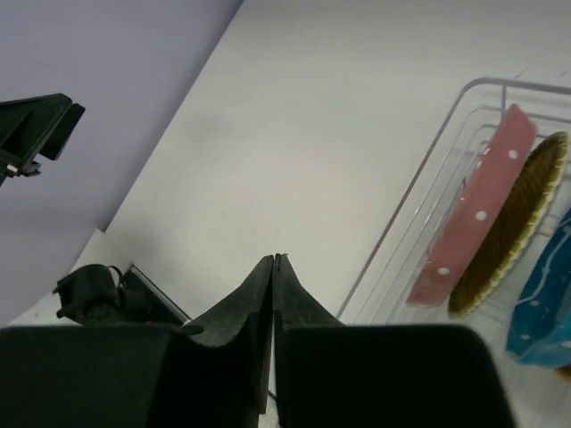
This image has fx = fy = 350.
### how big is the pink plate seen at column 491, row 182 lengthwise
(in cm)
15.6cm

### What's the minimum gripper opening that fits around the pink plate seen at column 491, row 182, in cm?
2.6cm

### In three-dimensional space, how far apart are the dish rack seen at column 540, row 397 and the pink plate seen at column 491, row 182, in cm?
22.6cm

